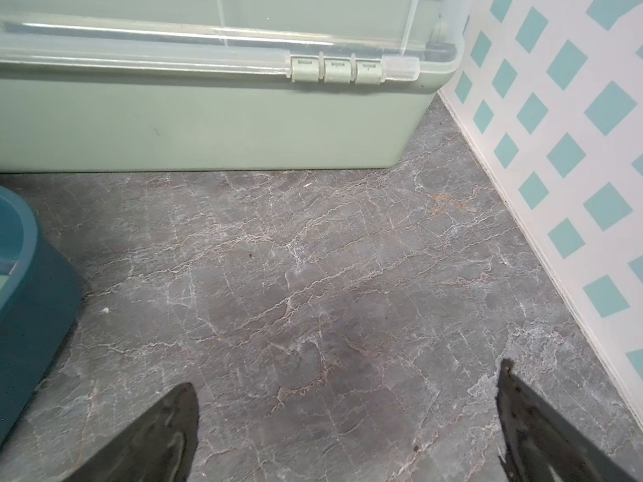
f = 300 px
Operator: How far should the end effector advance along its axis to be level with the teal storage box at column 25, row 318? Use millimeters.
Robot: 55 mm
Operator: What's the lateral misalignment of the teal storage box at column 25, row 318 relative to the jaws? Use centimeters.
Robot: left by 16.3 cm
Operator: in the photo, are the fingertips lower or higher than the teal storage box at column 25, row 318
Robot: lower
